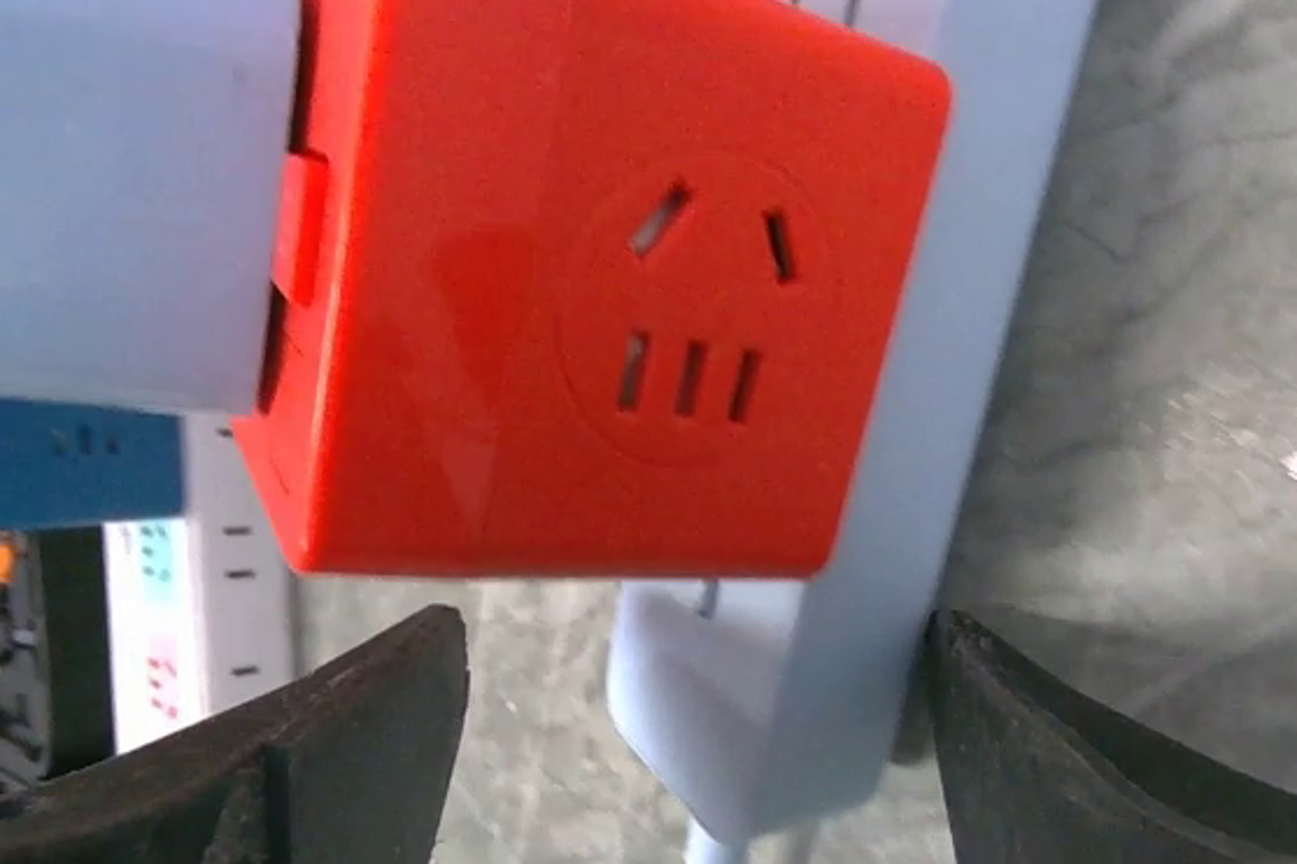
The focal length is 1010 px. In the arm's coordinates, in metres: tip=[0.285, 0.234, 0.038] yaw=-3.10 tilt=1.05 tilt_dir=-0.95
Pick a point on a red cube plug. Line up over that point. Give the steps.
Red cube plug: pixel (618, 157)
Where the gripper would land: (696, 630)
Offset right in the image ≈ 0.038 m (as if seen from straight overhead; perspective puts the point's pixel left of the landing spot)
Offset up in the image ≈ 0.051 m
Image right, in the arm's axes = (cos(yaw), sin(yaw)) = (cos(-3.10), sin(-3.10)) = (-0.999, -0.042)
Image up, in the arm's axes = (-sin(yaw), cos(yaw)) = (0.042, -0.999)
Move = offset right × image right + offset up × image up = 0.038 × (-0.999, -0.042) + 0.051 × (0.042, -0.999) = (-0.036, -0.053) m
Goal = tip + move = (0.285, 0.234) + (-0.036, -0.053) = (0.249, 0.181) m
Length of the move = √((-0.036)² + (-0.053)²) = 0.064 m
Lined up before the move (within 0.02 m)? 0.064 ≥ 0.02, so no
